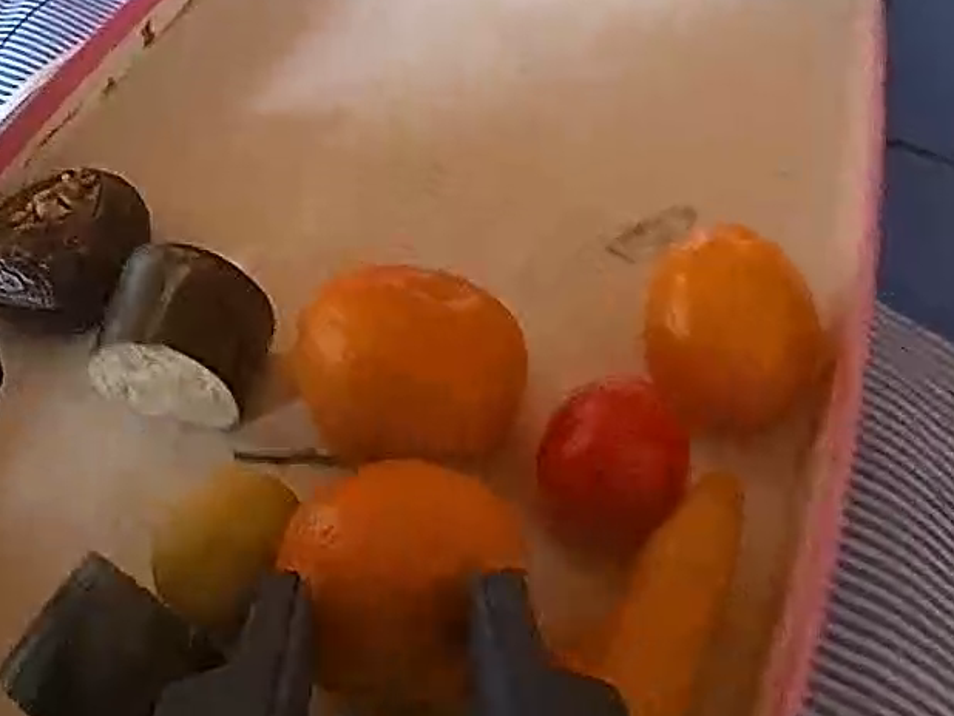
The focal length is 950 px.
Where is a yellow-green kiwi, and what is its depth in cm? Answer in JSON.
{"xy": [226, 539], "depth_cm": 14.3}
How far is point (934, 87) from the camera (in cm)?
22.0
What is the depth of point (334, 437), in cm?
16.3
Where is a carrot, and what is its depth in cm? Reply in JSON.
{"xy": [669, 597], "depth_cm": 13.1}
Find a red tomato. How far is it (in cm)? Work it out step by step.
Pixel: (612, 455)
Edge pixels: (546, 510), (676, 418)
Apparent size = sqrt((676 - 546)**2 + (510 - 418)**2) = 159 px
Actual size ~ 2.5 cm
Distance = focal length * actual size / apparent size = 950 * 2.5 / 159 = 14.9 cm
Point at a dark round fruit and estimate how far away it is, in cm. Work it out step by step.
Pixel: (60, 227)
Edge pixels: (10, 322), (100, 170)
Apparent size = sqrt((100 - 10)**2 + (322 - 170)**2) = 177 px
Actual size ~ 4.0 cm
Distance = focal length * actual size / apparent size = 950 * 4.0 / 177 = 21.5 cm
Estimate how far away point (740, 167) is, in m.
0.209
